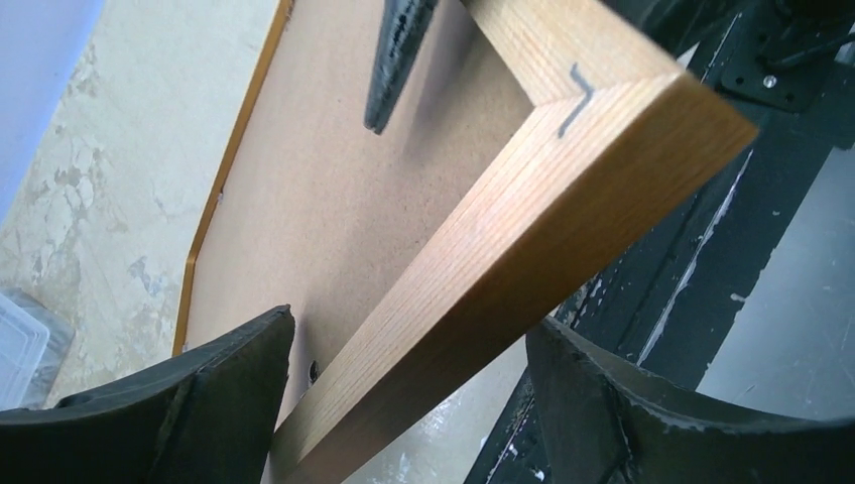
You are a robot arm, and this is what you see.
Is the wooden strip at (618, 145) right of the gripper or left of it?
Right
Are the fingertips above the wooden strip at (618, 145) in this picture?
No
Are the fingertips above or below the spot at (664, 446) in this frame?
Above
